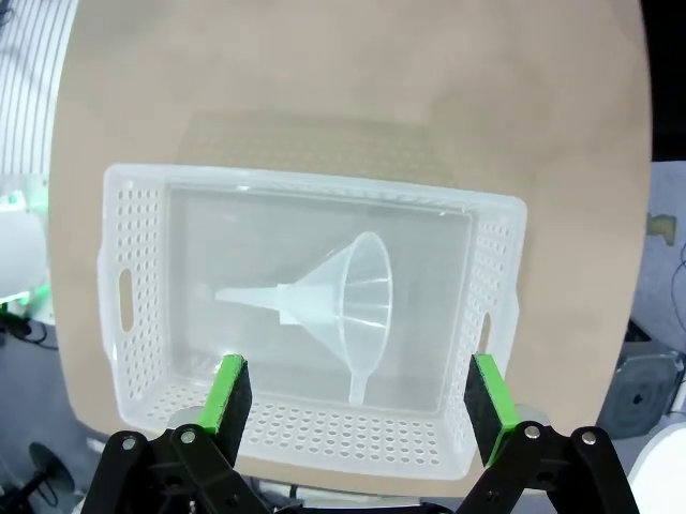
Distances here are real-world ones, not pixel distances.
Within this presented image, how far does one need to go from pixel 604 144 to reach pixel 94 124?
47.7cm

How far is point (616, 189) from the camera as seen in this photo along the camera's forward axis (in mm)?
287

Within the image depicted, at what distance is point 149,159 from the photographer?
1.019 ft

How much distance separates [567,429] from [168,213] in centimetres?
44.3

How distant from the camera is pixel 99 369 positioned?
0.353m

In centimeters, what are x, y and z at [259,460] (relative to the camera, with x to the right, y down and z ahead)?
(-8.8, 20.5, 36.0)

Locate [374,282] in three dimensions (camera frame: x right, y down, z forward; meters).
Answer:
(0.024, 0.016, 0.315)

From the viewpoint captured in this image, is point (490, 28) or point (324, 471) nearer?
point (490, 28)

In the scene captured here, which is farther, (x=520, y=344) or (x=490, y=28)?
(x=520, y=344)

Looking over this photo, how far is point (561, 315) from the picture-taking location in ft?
1.017

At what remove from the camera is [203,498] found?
70 millimetres

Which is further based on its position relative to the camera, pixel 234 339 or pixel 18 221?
pixel 18 221

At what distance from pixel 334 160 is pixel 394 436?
23.5cm

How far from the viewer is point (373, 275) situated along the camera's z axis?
12.37 inches

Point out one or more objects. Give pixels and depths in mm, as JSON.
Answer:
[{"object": "funnel", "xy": [344, 296], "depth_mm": 319}]

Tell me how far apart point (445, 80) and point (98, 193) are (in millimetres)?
331

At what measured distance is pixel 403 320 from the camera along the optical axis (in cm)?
31.9

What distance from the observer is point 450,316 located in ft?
1.037
